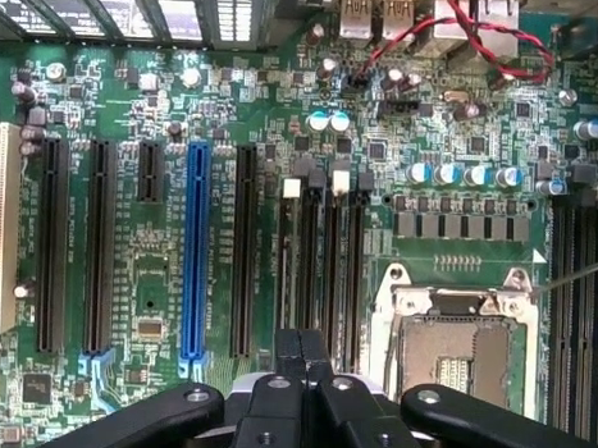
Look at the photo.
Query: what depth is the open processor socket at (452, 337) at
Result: 9.1 inches
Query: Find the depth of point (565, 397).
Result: 9.4 inches
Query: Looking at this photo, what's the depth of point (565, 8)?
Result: 8.4 inches
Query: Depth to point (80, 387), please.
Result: 8.4 inches
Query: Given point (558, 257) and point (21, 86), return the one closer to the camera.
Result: point (21, 86)
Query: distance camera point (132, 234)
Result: 8.5 inches
